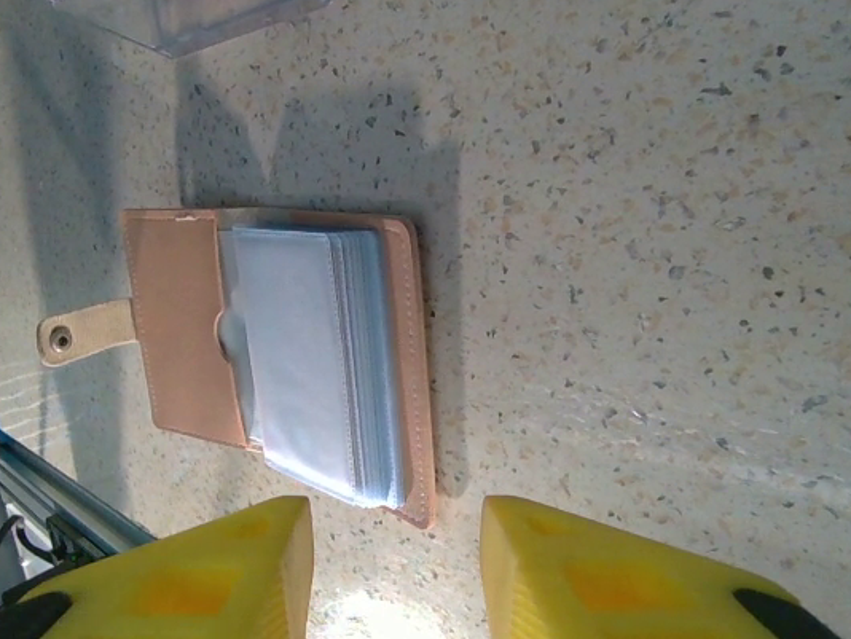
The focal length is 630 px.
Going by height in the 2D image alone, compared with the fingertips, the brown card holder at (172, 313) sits higher.
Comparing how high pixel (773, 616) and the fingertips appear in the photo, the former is lower.
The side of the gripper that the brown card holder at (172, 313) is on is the left.
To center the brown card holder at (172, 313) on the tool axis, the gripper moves 9.5 cm to the left and 5.4 cm down.
